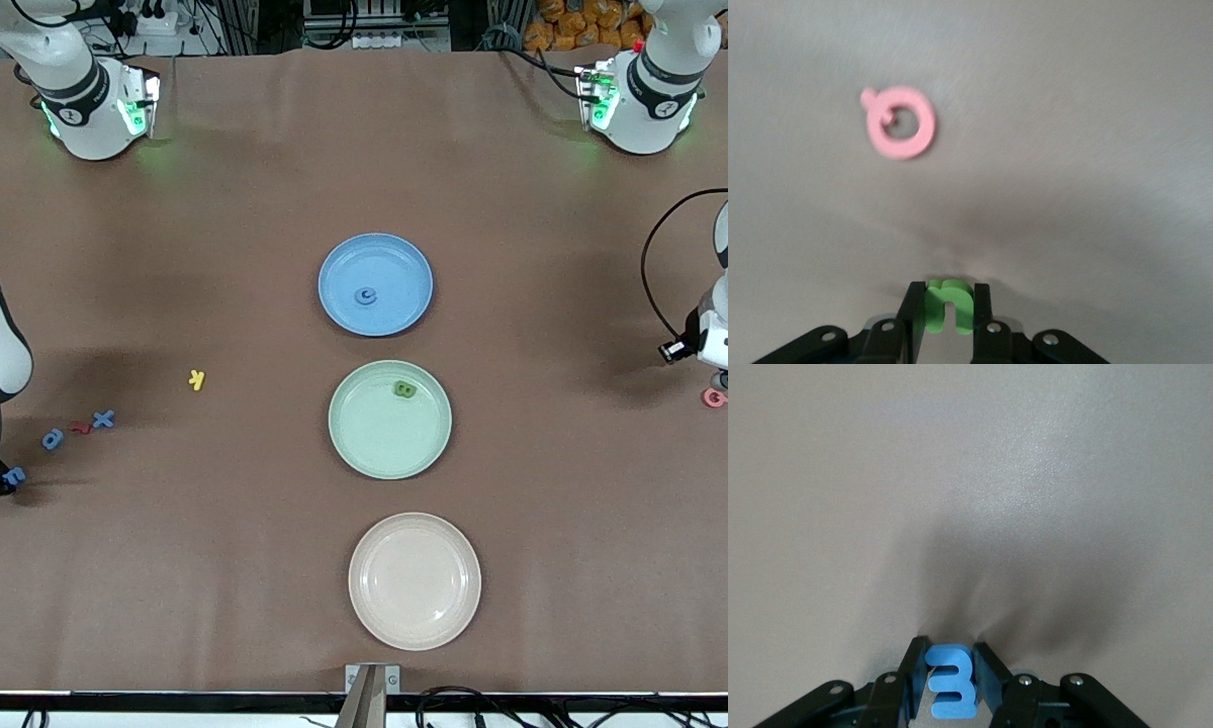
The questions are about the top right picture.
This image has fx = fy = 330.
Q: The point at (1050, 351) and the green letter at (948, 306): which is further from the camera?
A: green letter at (948, 306)
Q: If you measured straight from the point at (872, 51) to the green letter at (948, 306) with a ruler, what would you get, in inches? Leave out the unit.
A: 5.3
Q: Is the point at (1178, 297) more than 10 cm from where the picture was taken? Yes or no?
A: Yes.
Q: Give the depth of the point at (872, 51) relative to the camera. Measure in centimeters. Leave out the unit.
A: 16.0
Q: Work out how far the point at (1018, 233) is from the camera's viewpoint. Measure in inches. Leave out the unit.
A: 6.6
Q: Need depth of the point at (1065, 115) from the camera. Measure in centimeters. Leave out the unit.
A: 15.9
